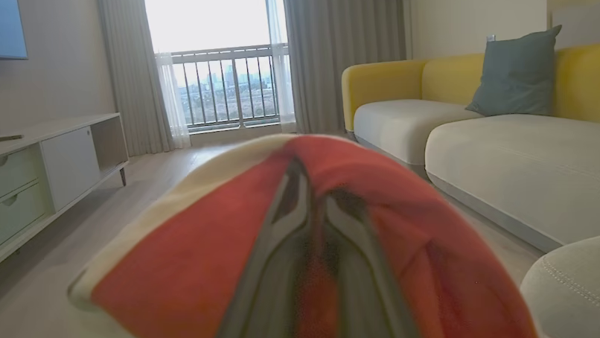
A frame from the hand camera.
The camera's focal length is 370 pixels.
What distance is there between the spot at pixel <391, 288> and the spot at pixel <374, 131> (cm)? 247.7
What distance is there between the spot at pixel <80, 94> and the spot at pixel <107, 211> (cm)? 118.2
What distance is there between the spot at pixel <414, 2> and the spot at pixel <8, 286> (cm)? 368.7
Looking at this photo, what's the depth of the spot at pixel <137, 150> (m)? 3.487
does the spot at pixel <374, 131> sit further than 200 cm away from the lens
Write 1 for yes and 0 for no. 1
